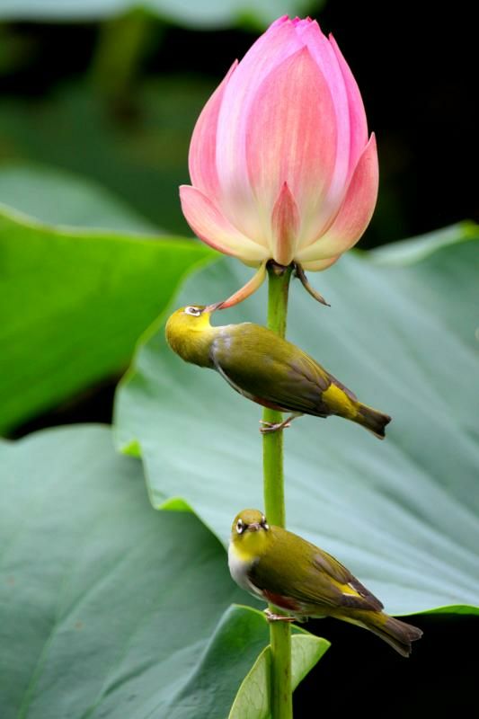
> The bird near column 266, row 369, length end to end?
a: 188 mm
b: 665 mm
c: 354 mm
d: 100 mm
d
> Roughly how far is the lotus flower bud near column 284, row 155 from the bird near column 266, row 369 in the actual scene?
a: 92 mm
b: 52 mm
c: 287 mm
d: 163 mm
a
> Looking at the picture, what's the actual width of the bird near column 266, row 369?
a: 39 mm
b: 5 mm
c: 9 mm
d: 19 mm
a
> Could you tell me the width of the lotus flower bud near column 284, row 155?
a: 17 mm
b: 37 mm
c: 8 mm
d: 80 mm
d
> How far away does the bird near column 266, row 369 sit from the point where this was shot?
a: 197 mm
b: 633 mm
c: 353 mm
b
